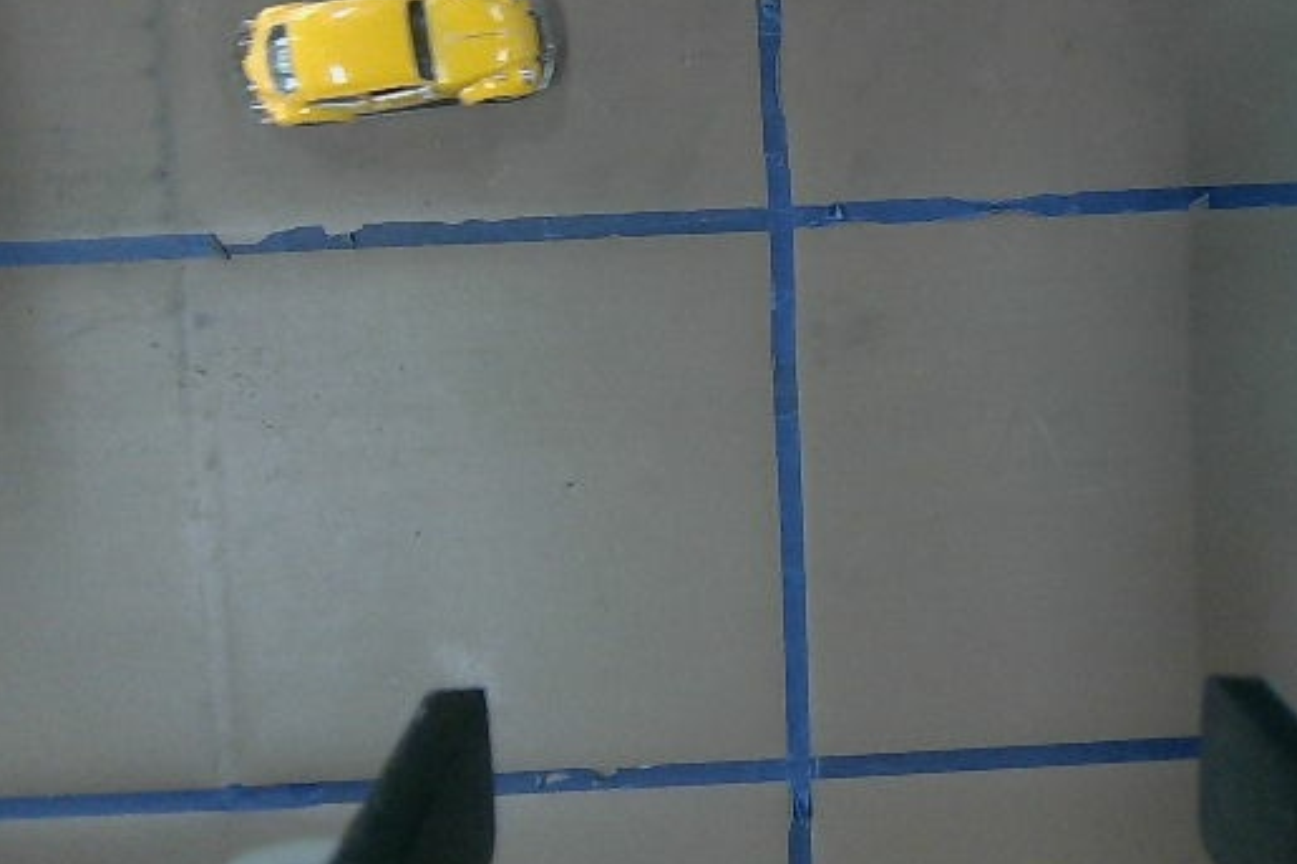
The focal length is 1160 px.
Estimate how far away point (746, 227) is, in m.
0.491
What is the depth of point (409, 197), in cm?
48.8
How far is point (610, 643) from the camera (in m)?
0.503
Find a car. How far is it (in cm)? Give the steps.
Location: (389, 51)
Endpoints: (242, 71), (549, 31)
Apparent span = √((549 − 242)² + (71 − 31)²) = 310 px
Physical span ≈ 12.5 cm
Distance = focal length × physical span ÷ apparent span = 1160 × 12.5 ÷ 310 = 46.8 cm
